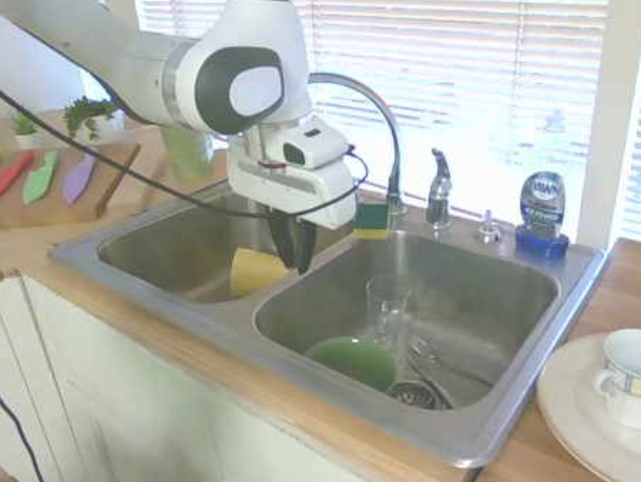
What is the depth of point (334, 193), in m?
0.630
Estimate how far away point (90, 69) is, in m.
0.542
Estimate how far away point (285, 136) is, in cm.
62.5
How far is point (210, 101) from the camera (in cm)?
52.0
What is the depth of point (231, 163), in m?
0.731
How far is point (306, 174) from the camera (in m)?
0.625
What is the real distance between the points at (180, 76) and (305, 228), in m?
0.248
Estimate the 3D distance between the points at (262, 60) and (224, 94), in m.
0.057
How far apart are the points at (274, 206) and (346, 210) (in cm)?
11.2
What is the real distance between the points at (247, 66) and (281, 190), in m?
0.188
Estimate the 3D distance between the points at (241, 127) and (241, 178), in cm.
19.0
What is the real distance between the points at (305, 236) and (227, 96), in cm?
23.5
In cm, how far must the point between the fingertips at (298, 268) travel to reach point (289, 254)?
2.3
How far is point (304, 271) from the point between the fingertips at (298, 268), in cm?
2.5
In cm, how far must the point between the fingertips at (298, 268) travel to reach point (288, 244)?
3.6
